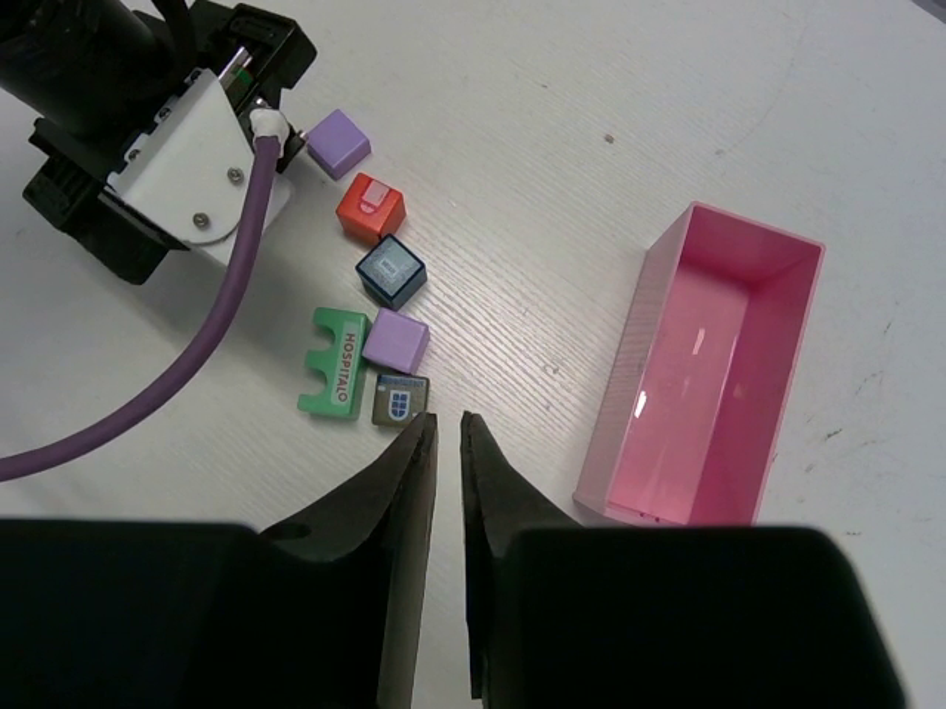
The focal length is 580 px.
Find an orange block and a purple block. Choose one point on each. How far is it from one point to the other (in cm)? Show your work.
Orange block: pixel (373, 210), depth ~ 33.6 cm
Purple block: pixel (340, 146), depth ~ 35.6 cm
Difference in the image plane ~ 5.1 cm
Depth difference = 35.6 - 33.6 = 2.0 cm
Total distance = sqrt(difference in the image plane**2 + depth difference**2) = sqrt(5.1**2 + 2.0**2) = 5.5 cm
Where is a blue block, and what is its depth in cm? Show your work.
Position in the image: (392, 273)
Edge pixels: (370, 294), (412, 252)
Apparent size = sqrt((412 - 370)**2 + (294 - 252)**2) = 59 px
Real size ~ 3.4 cm
Depth = focal length * real size / apparent size = 580 * 3.4 / 59 = 33.4 cm
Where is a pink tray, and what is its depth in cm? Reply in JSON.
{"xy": [682, 449], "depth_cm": 35.1}
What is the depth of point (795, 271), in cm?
31.5
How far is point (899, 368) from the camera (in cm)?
36.6
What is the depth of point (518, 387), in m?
0.355
